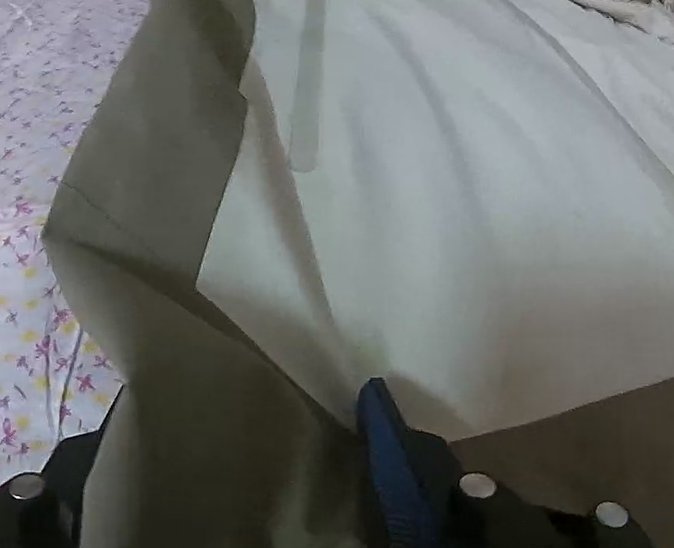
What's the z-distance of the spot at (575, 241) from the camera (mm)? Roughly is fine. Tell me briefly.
The camera is 161 mm from the spot at (575, 241).

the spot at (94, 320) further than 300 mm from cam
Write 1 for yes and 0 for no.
0

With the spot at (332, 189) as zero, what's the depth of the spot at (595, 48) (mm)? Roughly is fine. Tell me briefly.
About 103 mm further away.

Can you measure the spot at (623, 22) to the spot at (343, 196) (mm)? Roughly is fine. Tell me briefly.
I get 400 mm.

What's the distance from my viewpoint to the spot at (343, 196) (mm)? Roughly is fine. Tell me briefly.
The camera is 159 mm from the spot at (343, 196).

